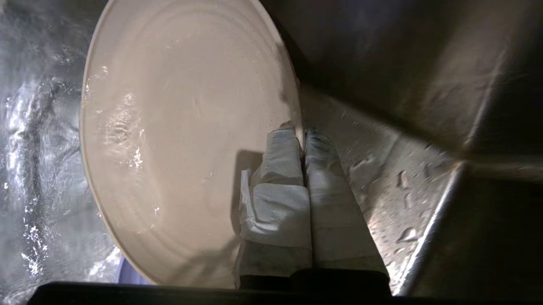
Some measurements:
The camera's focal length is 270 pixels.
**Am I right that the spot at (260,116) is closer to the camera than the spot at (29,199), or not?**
Yes

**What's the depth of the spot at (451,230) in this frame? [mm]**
Roughly 242 millimeters.

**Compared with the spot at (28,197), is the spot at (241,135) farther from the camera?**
No

